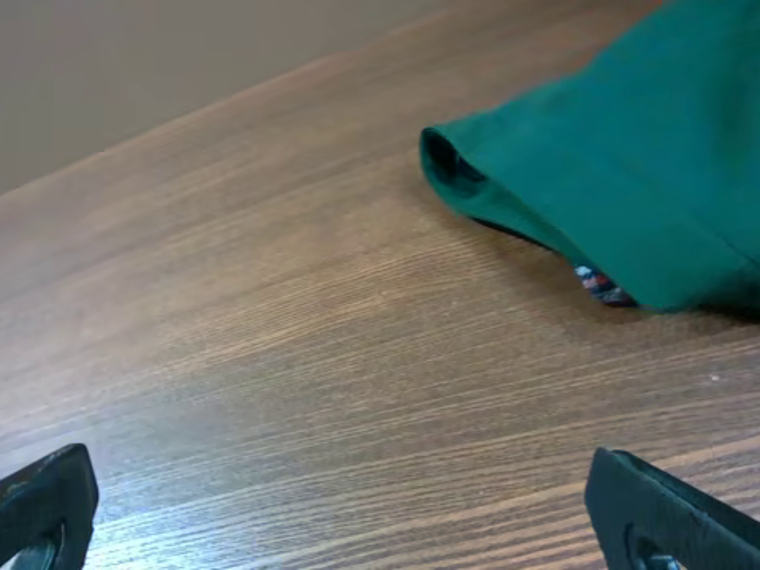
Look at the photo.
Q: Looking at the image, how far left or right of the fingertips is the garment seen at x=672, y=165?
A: 13.9cm to the right, approximately.
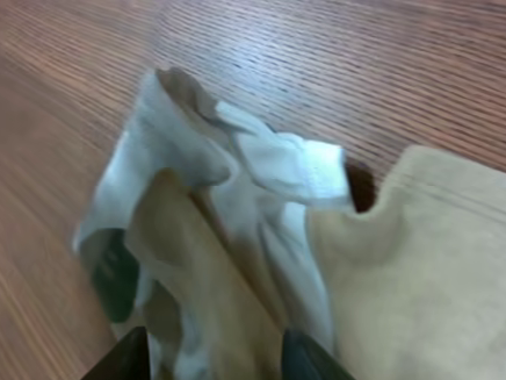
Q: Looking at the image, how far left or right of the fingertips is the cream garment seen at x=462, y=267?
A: 7.1cm to the right, approximately.
